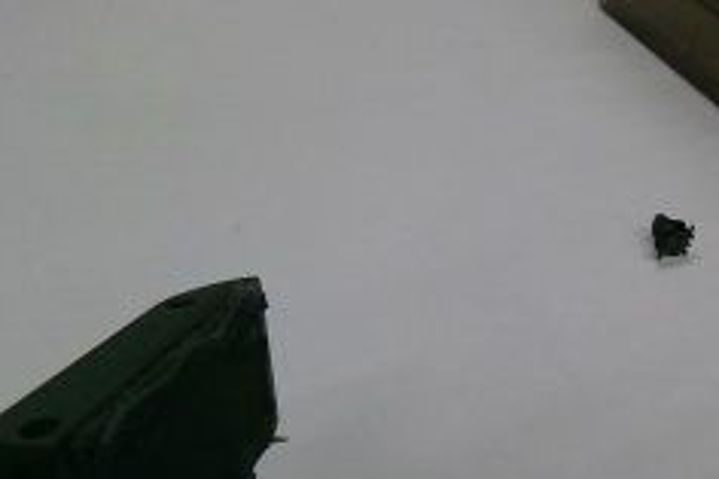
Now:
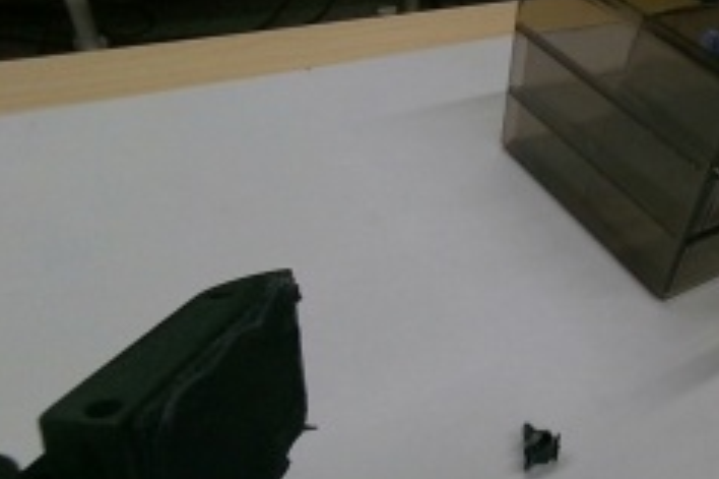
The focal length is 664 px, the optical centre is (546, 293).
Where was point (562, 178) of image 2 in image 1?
[665, 31]
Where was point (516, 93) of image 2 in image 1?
out of view
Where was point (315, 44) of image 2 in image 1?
out of view
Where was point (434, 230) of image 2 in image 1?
[540, 64]
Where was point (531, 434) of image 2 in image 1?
[664, 225]
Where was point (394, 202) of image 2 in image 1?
[498, 38]
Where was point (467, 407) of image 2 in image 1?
[593, 205]
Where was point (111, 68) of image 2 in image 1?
out of view
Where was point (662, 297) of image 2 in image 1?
out of view
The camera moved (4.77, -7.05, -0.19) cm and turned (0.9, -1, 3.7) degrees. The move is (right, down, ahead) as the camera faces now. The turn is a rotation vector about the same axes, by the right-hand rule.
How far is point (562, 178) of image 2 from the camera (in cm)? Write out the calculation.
Same point in image 1: (665, 31)
Lens distortion: small
With the camera's turn undone = (665, 31) rotated by (-0.9, 1, -3.7) degrees = (659, 35)
Parallax in y = 35 − 178 = -143 px
Pixels from centre = 35 − 293 = -258 px
Depth = (focal length × move down − pixels from centre × move ahead) / parallax = (664 × (-7.05) − (-258) × (-0.19)) / (-143) = (-4681.2 − 49.02) / (-143) = -4730.22 / (-143) = 33.1 cm
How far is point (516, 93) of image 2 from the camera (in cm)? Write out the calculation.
Same point in image 1: out of view, so can't triangulate
Depth ≈ 33.2 cm
